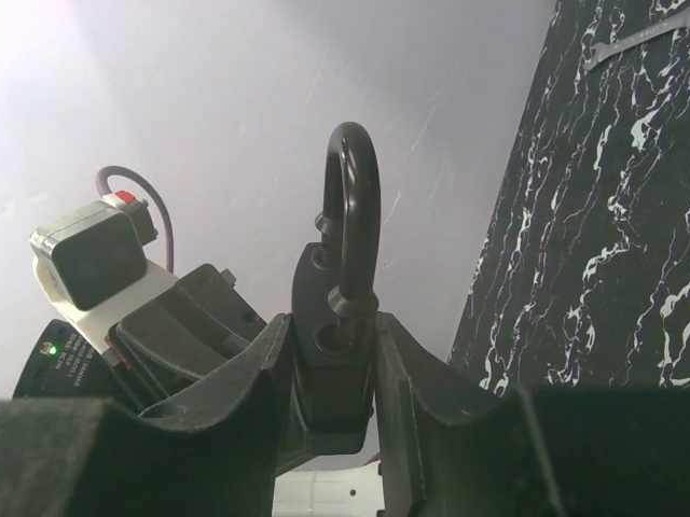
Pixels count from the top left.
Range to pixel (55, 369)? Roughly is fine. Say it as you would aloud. Ten inches.
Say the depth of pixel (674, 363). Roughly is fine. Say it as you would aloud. Fifteen inches.
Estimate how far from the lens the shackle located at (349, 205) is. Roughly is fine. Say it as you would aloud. Four inches.
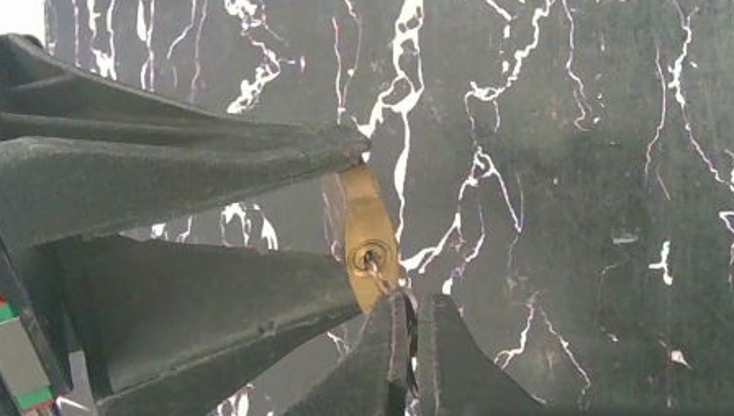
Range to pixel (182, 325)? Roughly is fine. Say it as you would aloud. Seven inches.
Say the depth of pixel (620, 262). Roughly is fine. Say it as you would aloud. Ten inches.
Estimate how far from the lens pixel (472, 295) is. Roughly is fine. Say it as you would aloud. Twelve inches.
